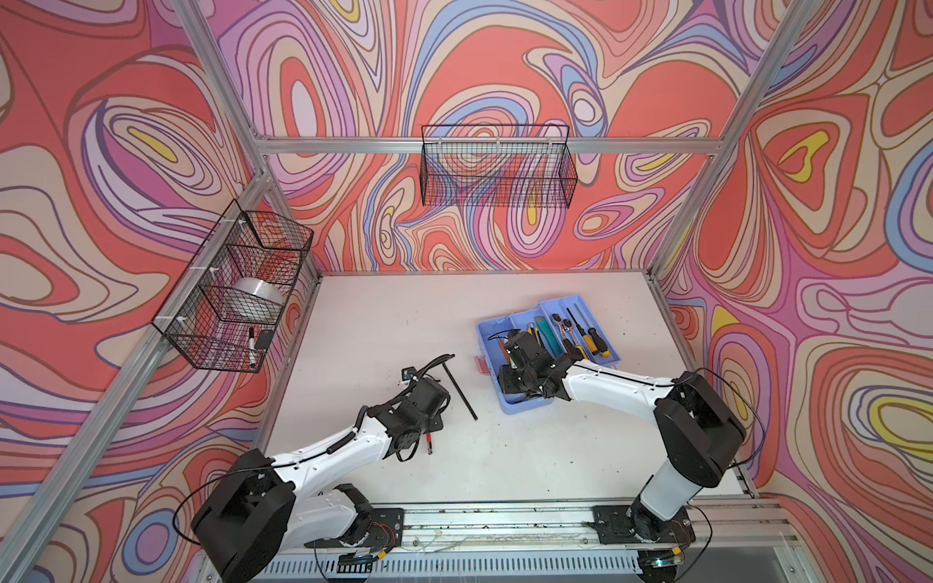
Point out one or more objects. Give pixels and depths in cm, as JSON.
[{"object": "black yellow ratchet wrench", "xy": [568, 324], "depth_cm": 94.9}, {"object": "aluminium front rail", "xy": [423, 527], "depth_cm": 76.1}]
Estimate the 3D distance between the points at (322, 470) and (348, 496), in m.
0.22
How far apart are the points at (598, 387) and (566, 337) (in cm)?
36.4
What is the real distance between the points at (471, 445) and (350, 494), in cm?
31.5
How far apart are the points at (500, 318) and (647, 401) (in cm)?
55.7
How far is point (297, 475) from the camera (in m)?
0.45
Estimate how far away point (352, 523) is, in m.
0.63
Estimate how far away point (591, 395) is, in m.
0.60
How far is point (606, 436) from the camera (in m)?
0.89
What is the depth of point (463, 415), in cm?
92.4
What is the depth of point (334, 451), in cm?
50.3
